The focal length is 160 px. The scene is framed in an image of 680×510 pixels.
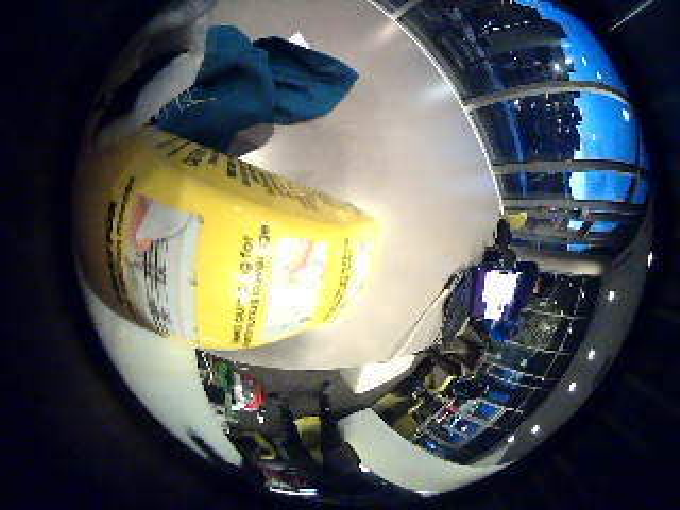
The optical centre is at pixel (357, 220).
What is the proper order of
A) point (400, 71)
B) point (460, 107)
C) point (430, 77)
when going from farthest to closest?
point (460, 107) > point (430, 77) > point (400, 71)

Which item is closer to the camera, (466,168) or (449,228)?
(449,228)

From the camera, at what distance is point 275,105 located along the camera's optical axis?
0.533 feet

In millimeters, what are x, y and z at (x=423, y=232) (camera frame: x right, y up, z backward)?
(151, -48, -371)

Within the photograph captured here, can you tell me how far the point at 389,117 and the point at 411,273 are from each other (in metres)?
0.347

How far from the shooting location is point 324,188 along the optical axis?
9.04 inches

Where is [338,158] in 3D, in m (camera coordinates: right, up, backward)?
(-0.036, 0.086, -0.241)

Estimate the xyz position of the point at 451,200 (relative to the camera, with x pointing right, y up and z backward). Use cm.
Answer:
(27.6, 3.7, -45.1)

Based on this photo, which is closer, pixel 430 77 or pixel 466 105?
pixel 430 77

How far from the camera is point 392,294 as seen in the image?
321 millimetres

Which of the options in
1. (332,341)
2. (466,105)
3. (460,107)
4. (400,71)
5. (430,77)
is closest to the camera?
(332,341)

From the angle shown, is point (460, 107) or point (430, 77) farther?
point (460, 107)

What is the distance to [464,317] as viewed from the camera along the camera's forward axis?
624mm

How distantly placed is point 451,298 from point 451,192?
0.384m

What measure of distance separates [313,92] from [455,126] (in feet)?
1.663

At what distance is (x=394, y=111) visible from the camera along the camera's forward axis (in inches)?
11.93

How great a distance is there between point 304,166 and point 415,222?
0.847 feet

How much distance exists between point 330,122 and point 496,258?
1.003m

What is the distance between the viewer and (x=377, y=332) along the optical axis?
30.2 centimetres

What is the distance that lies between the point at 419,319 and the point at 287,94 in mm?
591

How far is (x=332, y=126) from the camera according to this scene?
232mm

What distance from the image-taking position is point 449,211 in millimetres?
445

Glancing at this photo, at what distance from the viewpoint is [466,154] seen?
0.526 m
